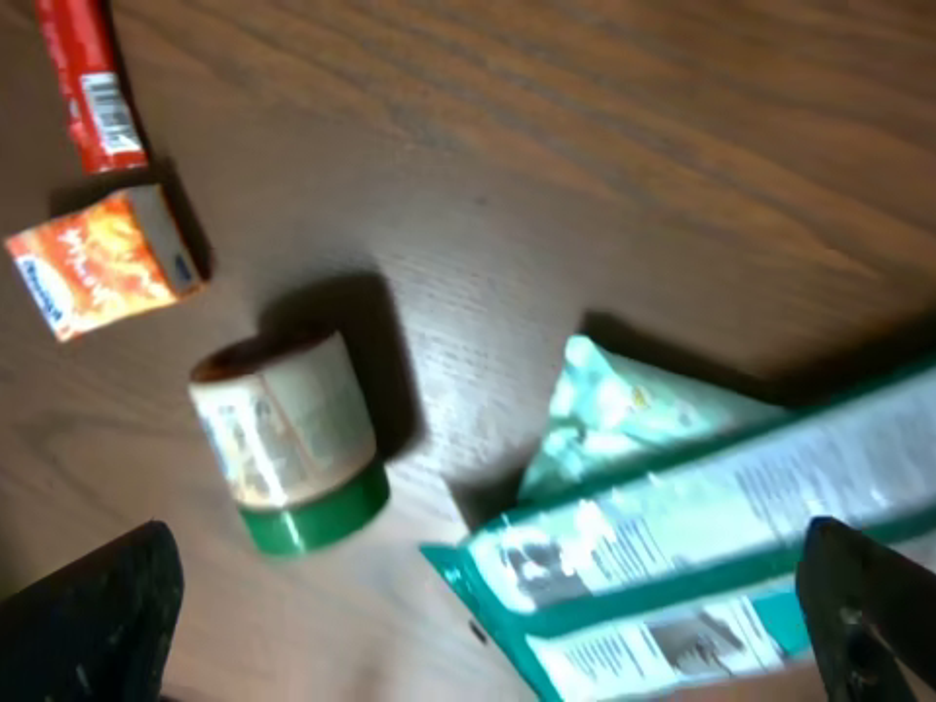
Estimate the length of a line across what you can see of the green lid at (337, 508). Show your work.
Physical size ≈ 6.0 cm
Opposite edges: (254, 539), (389, 489)
Size in pixels = √((389 - 254)² + (539 - 489)²) = 144 px
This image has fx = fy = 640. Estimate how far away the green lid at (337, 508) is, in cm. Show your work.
Depth = focal length × physical size / size in pixels = 640 × 6.0 / 144 = 26.7 cm
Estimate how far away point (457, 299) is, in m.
0.283
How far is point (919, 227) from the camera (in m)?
0.239
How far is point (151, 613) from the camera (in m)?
0.092
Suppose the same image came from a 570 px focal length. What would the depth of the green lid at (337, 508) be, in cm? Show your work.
Depth = focal length × physical size / size in pixels = 570 × 6.0 / 144 = 23.8 cm
